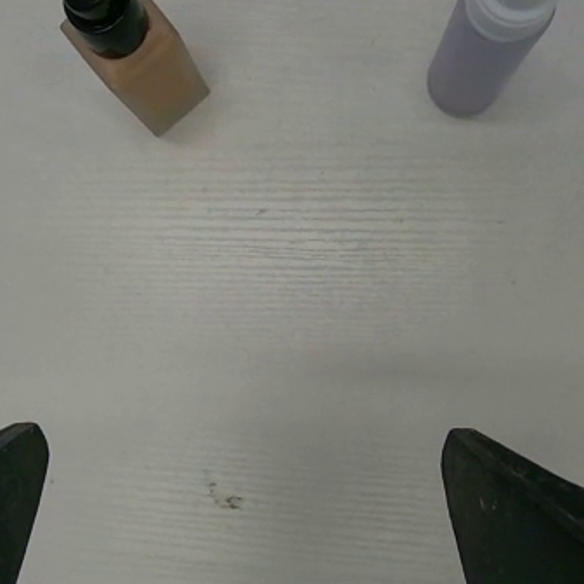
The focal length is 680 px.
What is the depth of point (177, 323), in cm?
30.1
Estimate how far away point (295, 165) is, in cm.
29.2
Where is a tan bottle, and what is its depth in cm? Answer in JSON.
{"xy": [115, 26], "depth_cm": 21.0}
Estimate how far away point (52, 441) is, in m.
0.31
